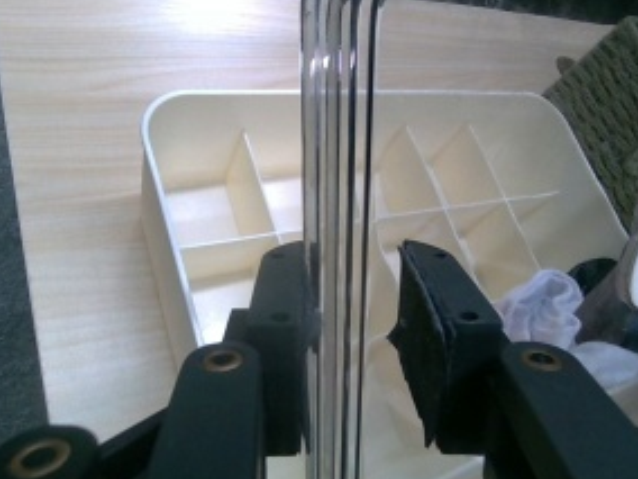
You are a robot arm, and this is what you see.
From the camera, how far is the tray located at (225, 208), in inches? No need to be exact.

Somewhere near 12in.

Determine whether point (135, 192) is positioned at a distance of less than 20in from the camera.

Yes

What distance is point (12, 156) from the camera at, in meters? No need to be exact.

It's 0.26m away.

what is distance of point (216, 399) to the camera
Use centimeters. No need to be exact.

I'd estimate 6cm.

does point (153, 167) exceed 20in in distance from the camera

No

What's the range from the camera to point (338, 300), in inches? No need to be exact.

Estimated at 3in.

